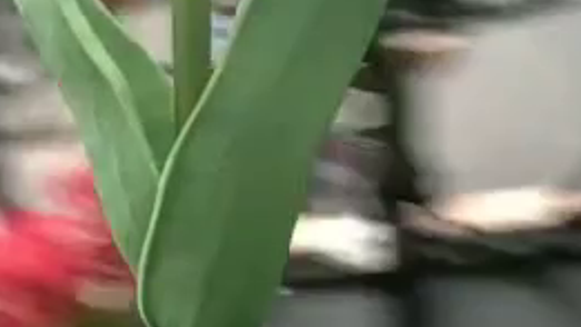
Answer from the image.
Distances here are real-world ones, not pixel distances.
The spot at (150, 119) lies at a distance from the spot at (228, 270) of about 2.6 centimetres.
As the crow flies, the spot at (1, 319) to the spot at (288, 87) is 30.9 centimetres.
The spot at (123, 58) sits 10.9 centimetres from the camera.
